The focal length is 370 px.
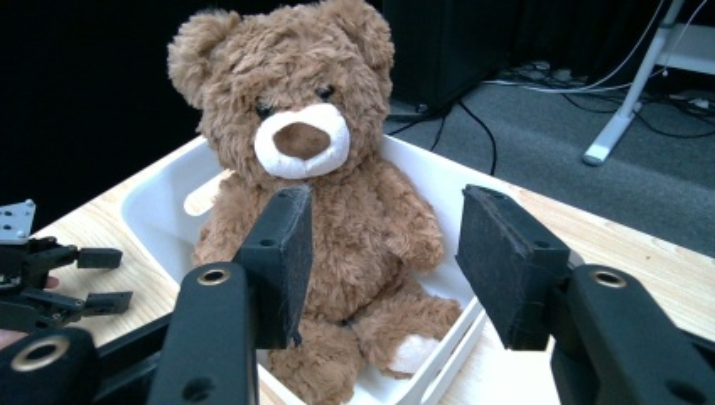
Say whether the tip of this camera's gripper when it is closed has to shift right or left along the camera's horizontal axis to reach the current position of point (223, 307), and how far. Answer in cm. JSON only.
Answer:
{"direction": "left", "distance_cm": 3.1}

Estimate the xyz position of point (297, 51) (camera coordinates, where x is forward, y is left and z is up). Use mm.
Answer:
(220, 36, 91)

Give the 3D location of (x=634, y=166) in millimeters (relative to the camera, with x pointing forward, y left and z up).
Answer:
(1333, -1019, 132)

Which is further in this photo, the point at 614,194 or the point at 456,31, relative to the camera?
the point at 456,31

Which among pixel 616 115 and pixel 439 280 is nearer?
pixel 439 280

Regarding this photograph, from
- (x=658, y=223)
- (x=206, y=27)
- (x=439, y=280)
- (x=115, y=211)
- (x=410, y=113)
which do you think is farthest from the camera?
(x=410, y=113)

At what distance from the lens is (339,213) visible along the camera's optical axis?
0.26 meters

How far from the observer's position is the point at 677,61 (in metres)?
1.32

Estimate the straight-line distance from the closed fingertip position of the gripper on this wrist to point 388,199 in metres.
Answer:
0.18

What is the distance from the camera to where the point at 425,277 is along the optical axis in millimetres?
345

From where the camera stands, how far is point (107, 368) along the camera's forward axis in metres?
0.06

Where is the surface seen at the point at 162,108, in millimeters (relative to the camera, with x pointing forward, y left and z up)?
(1051, 559, 269)

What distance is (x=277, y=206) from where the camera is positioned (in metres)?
0.09

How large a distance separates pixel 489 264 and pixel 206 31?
0.753 feet

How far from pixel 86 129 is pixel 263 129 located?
0.95m

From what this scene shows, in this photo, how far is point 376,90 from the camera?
25.2 centimetres

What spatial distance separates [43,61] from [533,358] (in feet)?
3.49

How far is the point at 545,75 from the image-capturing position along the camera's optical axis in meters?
1.84

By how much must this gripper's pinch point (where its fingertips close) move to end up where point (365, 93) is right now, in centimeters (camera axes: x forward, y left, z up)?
(13.1, 0.3, 7.9)

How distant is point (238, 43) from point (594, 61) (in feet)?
6.43

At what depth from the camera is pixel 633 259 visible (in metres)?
0.36

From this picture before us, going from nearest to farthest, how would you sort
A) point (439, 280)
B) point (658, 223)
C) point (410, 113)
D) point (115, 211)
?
point (439, 280), point (115, 211), point (658, 223), point (410, 113)

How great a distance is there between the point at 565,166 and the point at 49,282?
1.50 meters

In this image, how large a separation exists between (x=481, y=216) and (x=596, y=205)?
1.37m

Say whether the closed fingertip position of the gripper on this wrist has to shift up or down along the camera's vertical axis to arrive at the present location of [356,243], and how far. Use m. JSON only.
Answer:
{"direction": "down", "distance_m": 0.024}

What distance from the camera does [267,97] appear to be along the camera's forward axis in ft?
0.72

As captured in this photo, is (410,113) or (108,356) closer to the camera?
(108,356)
